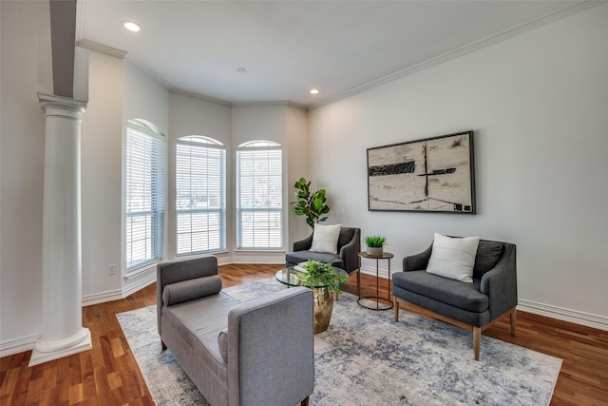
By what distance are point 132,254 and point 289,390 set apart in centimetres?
334

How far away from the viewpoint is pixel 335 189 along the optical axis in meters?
5.16

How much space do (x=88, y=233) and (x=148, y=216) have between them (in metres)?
0.92

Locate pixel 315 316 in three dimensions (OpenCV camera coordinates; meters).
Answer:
(0.12, 1.10, 2.59)

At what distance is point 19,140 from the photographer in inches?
91.0

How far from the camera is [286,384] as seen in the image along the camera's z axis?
1484 millimetres

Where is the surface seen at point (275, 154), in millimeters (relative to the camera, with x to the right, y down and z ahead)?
(-593, -991, 5457)

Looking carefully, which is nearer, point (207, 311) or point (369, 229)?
point (207, 311)

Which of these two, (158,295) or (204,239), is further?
(204,239)

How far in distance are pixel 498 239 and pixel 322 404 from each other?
2.86 metres

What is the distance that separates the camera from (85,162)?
10.8ft

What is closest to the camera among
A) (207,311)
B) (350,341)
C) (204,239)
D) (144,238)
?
(207,311)

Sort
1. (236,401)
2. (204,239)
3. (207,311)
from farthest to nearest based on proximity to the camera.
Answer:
(204,239) → (207,311) → (236,401)

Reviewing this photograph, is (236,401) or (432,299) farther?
(432,299)

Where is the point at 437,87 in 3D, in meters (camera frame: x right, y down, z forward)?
(1.89, -1.62, 3.77)

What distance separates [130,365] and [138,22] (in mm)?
3394

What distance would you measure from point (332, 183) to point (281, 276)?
270 centimetres

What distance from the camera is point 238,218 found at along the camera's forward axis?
5453 mm

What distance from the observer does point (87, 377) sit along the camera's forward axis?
1.99 meters

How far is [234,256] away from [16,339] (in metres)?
3.33

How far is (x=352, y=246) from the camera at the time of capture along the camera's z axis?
12.4 feet

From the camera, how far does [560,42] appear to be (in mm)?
2812

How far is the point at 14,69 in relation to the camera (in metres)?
2.28
